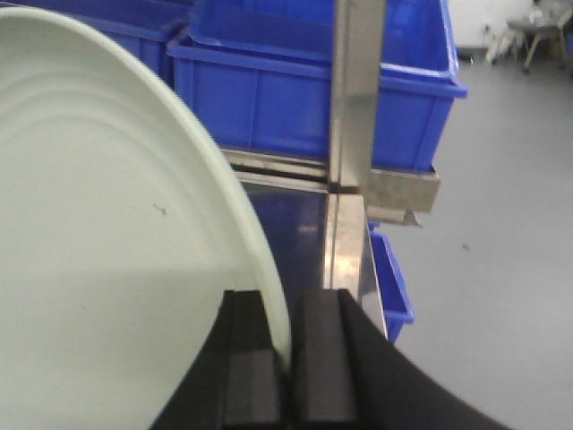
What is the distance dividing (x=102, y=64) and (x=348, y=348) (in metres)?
0.11

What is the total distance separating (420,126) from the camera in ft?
2.34

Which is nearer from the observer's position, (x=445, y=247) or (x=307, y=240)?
(x=307, y=240)

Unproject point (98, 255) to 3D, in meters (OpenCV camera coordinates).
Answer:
(-0.067, 0.020, 0.159)

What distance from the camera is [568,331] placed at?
4.577 ft

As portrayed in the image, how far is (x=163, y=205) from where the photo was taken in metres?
0.14

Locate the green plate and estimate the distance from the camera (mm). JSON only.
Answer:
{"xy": [106, 242], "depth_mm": 157}

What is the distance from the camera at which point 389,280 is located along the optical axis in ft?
3.53

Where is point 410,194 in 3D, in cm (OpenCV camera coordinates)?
(20.8, -0.9, 74.1)

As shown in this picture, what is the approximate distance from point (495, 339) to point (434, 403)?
1504 mm

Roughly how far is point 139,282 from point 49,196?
0.05 m

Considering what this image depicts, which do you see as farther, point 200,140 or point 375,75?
point 375,75

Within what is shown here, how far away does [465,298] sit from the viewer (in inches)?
60.70

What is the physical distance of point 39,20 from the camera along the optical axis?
135 mm

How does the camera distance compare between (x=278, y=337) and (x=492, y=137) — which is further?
(x=492, y=137)

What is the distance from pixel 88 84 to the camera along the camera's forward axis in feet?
0.48

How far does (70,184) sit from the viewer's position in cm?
16.2

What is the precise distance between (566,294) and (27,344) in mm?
1771
